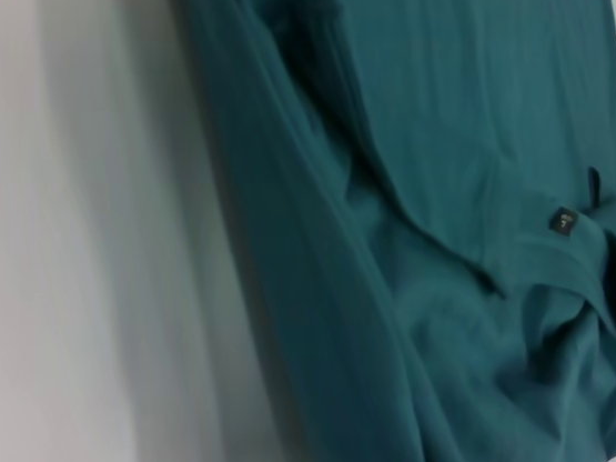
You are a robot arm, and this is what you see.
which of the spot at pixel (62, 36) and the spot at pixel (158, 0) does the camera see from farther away spot at pixel (158, 0)
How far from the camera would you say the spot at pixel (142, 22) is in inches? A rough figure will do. 8
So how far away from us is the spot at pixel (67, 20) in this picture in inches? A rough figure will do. 7
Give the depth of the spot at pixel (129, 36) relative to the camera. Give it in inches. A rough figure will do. 7
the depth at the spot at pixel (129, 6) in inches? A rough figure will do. 8
